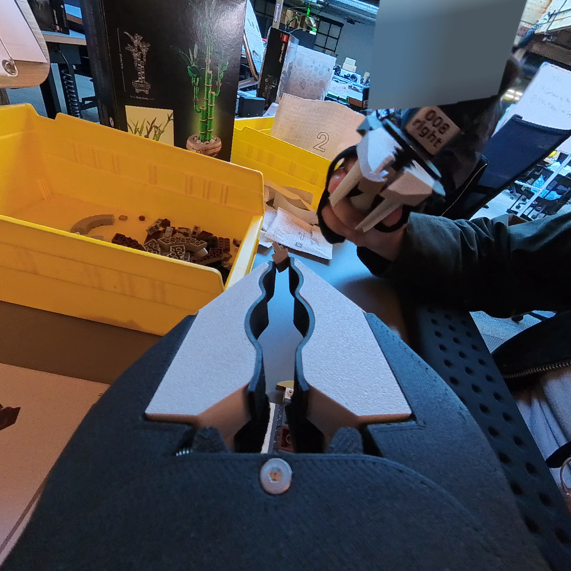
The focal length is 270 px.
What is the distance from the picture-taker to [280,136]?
624 millimetres

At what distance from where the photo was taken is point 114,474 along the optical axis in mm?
54

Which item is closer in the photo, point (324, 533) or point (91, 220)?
point (324, 533)

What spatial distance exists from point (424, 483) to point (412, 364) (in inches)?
1.29

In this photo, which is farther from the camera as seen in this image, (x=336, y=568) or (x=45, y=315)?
(x=45, y=315)

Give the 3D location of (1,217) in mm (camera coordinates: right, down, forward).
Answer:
(-173, -41, 165)

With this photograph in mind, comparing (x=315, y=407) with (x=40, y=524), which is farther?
(x=315, y=407)

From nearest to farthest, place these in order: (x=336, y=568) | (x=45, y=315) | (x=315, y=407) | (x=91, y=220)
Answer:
(x=336, y=568), (x=315, y=407), (x=45, y=315), (x=91, y=220)

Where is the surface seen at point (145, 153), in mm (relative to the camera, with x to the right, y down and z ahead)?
(-171, -162, 332)

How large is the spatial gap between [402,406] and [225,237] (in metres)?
0.35

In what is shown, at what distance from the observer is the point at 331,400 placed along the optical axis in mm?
67

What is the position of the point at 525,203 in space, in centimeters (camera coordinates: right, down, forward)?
(319.0, -109.3, 362.8)

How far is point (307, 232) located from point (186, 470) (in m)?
0.43

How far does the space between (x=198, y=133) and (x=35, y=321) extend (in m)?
0.35

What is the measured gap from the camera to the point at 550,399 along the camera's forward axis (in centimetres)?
30.3

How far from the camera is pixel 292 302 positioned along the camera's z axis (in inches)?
12.95

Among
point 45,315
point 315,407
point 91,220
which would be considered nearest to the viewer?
point 315,407

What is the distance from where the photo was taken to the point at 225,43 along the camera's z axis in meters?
0.39

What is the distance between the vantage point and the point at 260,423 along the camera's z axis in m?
0.20

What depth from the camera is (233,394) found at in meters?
0.07

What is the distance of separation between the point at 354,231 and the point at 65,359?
0.912 feet

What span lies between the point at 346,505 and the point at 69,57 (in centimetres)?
243.5

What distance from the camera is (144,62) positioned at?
0.33 m
